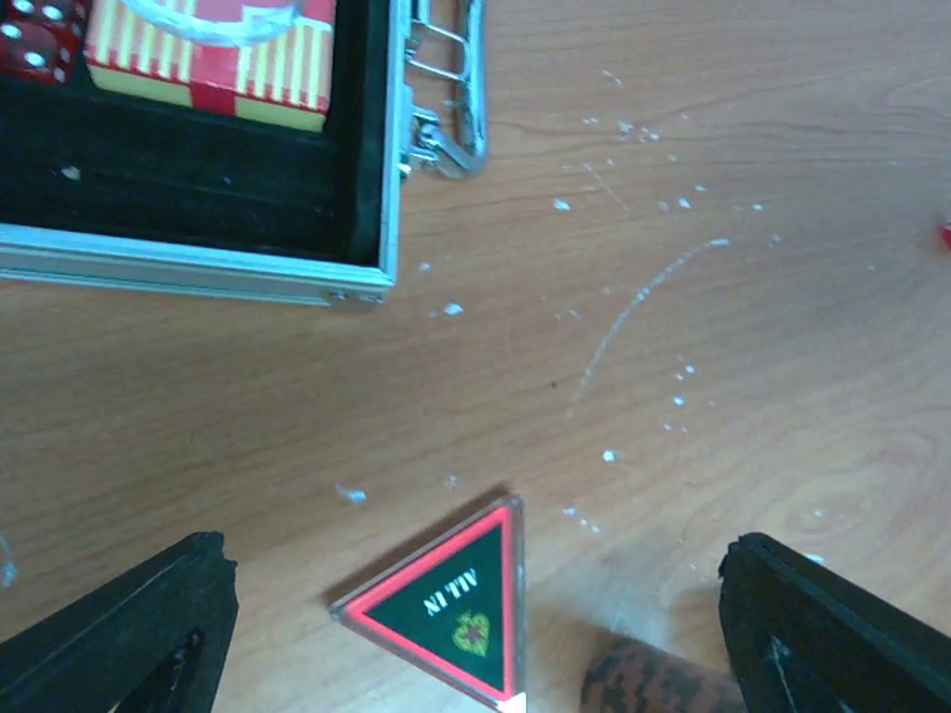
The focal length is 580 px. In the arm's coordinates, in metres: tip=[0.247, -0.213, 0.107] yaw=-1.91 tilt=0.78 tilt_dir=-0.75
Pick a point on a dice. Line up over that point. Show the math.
Dice: at (34, 55)
Spot straight below the gripper: (366, 546)
Error right in the picture ≈ -0.103 m
Error up in the picture ≈ 0.133 m
Picture right, in the arm's axes = (cos(yaw), sin(yaw)) = (cos(-1.91), sin(-1.91)) = (-0.333, -0.943)
Picture up, in the arm's axes = (-sin(yaw), cos(yaw)) = (0.943, -0.333)
Move = error right × picture right + error up × picture up = -0.103 × (-0.333, -0.943) + 0.133 × (0.943, -0.333) = (0.160, 0.053) m
New position = tip + move = (0.247, -0.213) + (0.160, 0.053) = (0.407, -0.160) m
Length of the move = √(0.160² + 0.053²) = 0.169 m
Already lined up (within 0.02 m)? 0.169 ≥ 0.02, so no
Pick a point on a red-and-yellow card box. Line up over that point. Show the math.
Red-and-yellow card box: at (275, 80)
Spot straight below the gripper: (366, 546)
Error right in the picture ≈ -0.039 m
Error up in the picture ≈ 0.136 m
Picture right, in the arm's axes = (cos(yaw), sin(yaw)) = (cos(-1.91), sin(-1.91)) = (-0.333, -0.943)
Picture up, in the arm's axes = (-sin(yaw), cos(yaw)) = (0.943, -0.333)
Move = error right × picture right + error up × picture up = -0.039 × (-0.333, -0.943) + 0.136 × (0.943, -0.333) = (0.141, -0.009) m
New position = tip + move = (0.247, -0.213) + (0.141, -0.009) = (0.388, -0.222) m
Length of the move = √(0.141² + (-0.009)²) = 0.141 m
Already lined up (within 0.02 m)? 0.141 ≥ 0.02, so no
